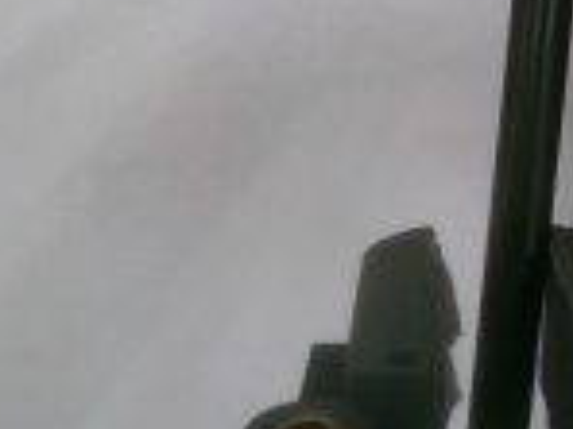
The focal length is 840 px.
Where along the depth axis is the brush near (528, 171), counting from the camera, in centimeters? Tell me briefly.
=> Looks like 9 cm.
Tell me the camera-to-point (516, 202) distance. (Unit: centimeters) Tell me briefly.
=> 9 cm or so.
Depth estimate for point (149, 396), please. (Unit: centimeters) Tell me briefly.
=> Estimated at 20 cm.
